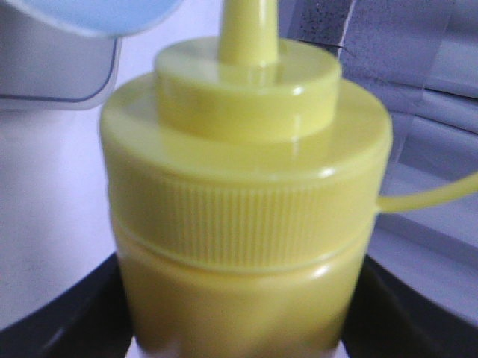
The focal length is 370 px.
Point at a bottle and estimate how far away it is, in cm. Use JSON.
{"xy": [246, 154], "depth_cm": 6.3}
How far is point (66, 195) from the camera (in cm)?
23.9
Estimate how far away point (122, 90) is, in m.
0.082
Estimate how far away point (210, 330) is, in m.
0.074
